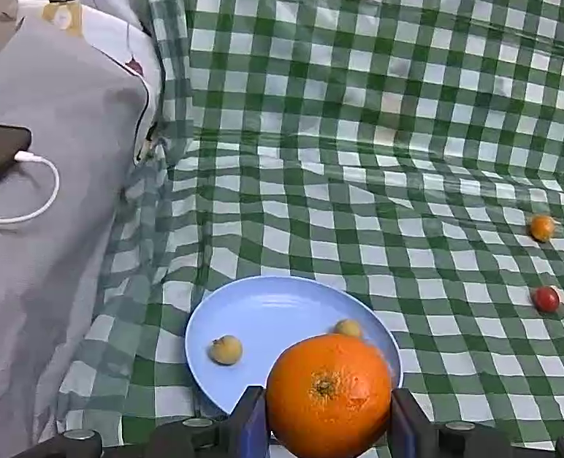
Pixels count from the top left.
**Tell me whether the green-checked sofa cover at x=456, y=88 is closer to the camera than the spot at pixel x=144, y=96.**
No

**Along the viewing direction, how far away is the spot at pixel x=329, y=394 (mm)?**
130

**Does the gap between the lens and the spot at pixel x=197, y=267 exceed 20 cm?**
Yes

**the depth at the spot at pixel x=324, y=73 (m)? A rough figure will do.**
0.81

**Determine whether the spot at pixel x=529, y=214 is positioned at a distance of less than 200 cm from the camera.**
Yes

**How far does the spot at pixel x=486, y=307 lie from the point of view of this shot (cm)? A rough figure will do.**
60

